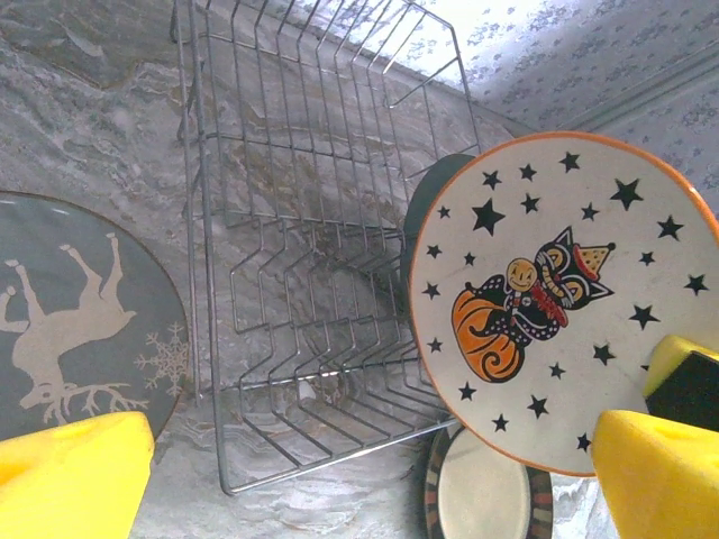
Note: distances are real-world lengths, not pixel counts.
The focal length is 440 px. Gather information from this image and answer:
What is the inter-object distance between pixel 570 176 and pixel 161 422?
0.325 metres

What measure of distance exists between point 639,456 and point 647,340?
0.194 m

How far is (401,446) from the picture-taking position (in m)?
0.463

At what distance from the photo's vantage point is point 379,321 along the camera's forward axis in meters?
0.486

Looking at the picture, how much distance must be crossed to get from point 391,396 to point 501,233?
23.6 cm

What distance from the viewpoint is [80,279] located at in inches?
12.49

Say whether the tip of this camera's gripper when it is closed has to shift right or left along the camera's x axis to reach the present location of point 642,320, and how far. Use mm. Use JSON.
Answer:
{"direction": "right", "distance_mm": 153}

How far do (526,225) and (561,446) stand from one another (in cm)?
14.5

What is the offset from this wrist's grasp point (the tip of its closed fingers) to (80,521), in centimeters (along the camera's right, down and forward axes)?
(-4.9, 0.7, -2.0)

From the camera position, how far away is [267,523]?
0.362 metres

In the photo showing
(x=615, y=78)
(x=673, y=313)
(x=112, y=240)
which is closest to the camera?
(x=673, y=313)

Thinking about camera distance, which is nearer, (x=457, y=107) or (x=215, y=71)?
(x=215, y=71)

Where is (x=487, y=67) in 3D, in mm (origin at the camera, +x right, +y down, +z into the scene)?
(190, -316, 683)

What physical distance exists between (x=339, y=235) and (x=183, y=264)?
170mm

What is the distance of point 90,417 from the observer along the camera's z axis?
300 mm

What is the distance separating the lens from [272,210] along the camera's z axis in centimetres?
44.5

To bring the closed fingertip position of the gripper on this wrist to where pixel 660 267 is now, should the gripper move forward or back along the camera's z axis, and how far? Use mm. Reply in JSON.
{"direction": "forward", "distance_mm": 143}

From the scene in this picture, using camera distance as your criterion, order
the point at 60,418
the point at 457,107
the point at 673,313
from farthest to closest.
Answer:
the point at 457,107 → the point at 60,418 → the point at 673,313

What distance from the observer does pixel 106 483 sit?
8.0 centimetres

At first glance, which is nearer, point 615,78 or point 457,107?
point 457,107

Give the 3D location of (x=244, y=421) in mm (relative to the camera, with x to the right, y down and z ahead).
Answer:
(-102, 128, 371)

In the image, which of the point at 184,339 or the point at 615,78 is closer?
the point at 184,339

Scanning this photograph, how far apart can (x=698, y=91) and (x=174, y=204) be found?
0.841 meters

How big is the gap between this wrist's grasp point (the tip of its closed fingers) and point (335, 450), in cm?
35.3

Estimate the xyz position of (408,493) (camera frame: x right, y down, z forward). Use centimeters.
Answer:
(4.5, 23.1, 45.4)

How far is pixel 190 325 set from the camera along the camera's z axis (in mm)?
366

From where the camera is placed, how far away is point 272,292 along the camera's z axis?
16.57 inches
